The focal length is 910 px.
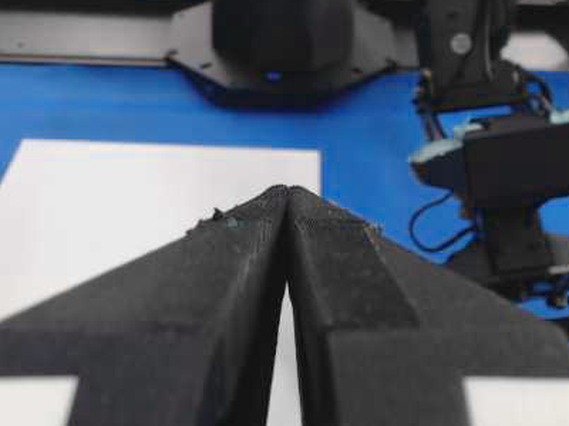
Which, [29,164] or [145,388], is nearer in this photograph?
[145,388]

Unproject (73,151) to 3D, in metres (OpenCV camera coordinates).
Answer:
(-0.161, -0.047, 0.688)

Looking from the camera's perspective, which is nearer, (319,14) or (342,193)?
(342,193)

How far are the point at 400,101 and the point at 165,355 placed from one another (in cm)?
73.0

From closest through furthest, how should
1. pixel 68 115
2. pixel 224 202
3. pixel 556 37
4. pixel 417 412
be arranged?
pixel 417 412 → pixel 224 202 → pixel 68 115 → pixel 556 37

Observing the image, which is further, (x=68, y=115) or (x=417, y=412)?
(x=68, y=115)

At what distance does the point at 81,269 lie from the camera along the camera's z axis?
0.493 feet

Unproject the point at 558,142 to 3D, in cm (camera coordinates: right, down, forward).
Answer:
(12.6, -3.2, 41.5)

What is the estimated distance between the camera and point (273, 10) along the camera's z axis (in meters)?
0.747

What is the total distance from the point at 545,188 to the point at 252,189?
0.895 feet

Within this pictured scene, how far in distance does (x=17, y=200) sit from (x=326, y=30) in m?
0.302

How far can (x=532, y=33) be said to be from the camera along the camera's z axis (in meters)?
0.911

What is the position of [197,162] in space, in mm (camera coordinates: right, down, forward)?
(-66, -38, 680)

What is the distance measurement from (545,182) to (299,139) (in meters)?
0.317

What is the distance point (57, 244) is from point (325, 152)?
569 mm

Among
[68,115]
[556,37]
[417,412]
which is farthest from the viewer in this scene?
[556,37]

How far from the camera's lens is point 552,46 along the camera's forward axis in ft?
2.916

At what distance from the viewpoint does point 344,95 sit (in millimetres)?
780

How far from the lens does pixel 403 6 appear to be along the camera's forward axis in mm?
932

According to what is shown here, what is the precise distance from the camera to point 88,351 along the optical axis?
6.2 cm

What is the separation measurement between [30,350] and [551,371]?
35 millimetres

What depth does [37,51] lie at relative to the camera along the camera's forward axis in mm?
829

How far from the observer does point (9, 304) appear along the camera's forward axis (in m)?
0.122
